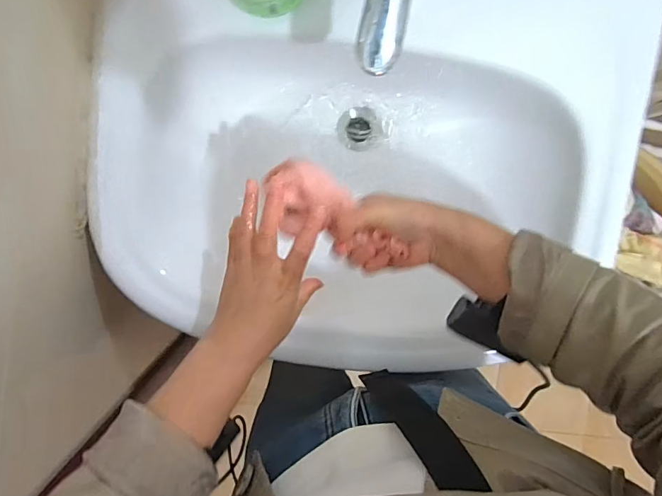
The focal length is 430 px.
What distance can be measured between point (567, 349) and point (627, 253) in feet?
1.98

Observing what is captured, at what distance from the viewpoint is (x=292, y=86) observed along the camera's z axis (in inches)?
21.56

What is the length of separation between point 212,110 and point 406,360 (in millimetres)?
370

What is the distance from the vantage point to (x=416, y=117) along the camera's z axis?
1.842 feet

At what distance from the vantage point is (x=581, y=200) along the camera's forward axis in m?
0.47

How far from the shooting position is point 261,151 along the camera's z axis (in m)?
0.56

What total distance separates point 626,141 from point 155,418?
0.51 meters

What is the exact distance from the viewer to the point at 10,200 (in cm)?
35.6

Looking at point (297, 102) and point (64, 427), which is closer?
point (64, 427)

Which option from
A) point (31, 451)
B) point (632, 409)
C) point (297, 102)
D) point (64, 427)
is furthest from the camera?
point (297, 102)

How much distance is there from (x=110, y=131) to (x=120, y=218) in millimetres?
88

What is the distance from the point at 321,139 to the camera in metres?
0.57

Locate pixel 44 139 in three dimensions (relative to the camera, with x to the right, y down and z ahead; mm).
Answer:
(-257, -98, 386)

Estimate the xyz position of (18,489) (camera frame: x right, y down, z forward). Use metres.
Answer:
(-0.287, 0.222, 0.410)

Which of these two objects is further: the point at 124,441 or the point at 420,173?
the point at 420,173

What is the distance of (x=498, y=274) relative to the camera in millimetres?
343

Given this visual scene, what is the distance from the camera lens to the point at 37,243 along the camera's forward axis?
15.55 inches

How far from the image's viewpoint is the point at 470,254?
1.161ft

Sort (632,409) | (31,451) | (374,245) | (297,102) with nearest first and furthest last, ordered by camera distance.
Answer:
(632,409), (374,245), (31,451), (297,102)

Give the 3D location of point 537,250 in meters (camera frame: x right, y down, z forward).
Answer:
(0.157, 0.001, 0.329)

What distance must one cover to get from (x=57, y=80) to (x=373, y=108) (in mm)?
353

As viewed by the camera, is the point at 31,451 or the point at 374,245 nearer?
the point at 374,245

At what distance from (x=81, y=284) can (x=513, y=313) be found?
1.425 ft
